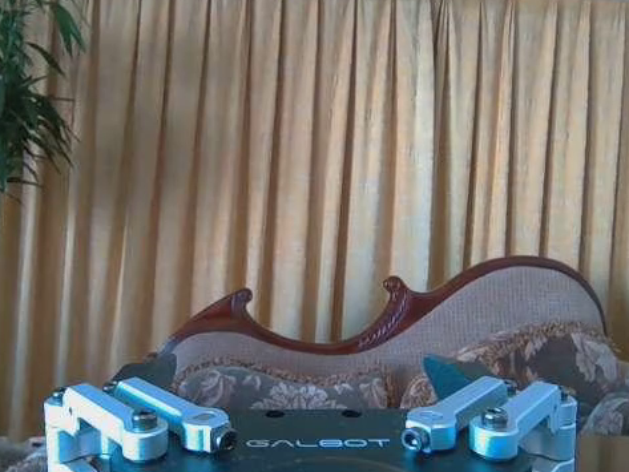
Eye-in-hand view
How far from the camera would you say pixel [407, 20] is?
(A) 8 ft
(B) 6 ft
A
Checking: how far is pixel [388, 121] from my camera right now?
(A) 8 ft
(B) 32 ft
(C) 16 ft
(D) 63 ft
A
Range to pixel [89, 19]?
(A) 8 ft
(B) 16 ft
(C) 4 ft
(D) 2 ft
A
At what distance from the camera does pixel [303, 214] appear?
(A) 29 ft
(B) 19 ft
(C) 12 ft
(D) 8 ft
D
What depth would a depth sensor at the camera report for pixel [350, 186]?
(A) 5 ft
(B) 3 ft
(C) 8 ft
(D) 13 ft
C
please estimate depth for pixel [218, 148]
(A) 5 ft
(B) 26 ft
(C) 15 ft
(D) 8 ft
D
Roughly how far is pixel [220, 1] from pixel [303, 214] in the actual scene?
(A) 4 ft
(B) 6 ft
A
